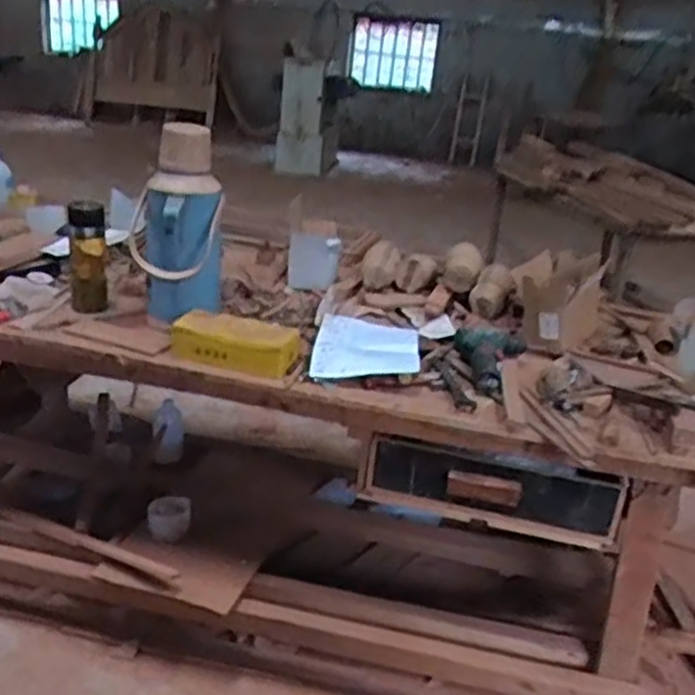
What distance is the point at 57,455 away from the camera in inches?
84.90

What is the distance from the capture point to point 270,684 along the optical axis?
64.18 inches

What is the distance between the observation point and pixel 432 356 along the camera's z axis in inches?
59.66

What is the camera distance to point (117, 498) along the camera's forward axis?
1763 mm

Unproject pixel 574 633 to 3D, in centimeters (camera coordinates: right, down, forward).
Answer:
(47.0, 59.4, 157.6)

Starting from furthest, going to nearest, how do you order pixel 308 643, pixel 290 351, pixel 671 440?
1. pixel 308 643
2. pixel 290 351
3. pixel 671 440

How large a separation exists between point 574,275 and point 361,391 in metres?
0.759

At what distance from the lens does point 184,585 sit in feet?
5.212

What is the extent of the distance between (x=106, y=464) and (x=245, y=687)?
2.788 feet

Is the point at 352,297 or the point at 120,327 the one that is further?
the point at 352,297

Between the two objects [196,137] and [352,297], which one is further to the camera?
[352,297]

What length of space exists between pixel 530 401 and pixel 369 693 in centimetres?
74.2

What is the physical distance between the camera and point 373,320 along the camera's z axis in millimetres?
1723

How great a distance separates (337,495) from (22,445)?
0.917 meters

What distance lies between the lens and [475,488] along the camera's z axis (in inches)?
54.11

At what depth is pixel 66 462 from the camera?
7.088 feet

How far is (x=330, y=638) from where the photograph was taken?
5.173 feet

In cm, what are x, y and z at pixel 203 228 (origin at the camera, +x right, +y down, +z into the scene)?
(-29.0, -23.9, 151.2)

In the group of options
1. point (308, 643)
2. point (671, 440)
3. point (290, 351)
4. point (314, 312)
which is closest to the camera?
point (671, 440)

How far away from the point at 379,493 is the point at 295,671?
1.621 ft

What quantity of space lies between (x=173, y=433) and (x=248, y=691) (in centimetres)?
88.2

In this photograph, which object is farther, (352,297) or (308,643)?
(352,297)

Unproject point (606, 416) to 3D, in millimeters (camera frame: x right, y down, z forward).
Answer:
(471, 125, 1381)
